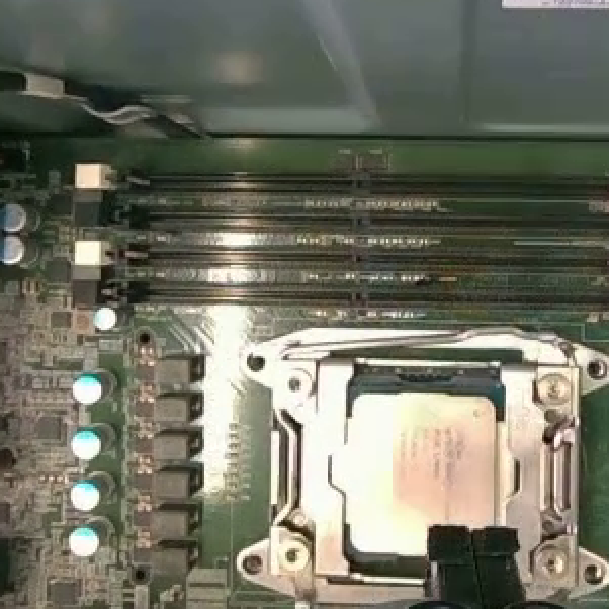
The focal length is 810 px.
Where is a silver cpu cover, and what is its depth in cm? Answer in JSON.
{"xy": [409, 431], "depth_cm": 21.3}
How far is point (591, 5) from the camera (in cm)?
12.1
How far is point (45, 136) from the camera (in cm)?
22.7
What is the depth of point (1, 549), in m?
0.222
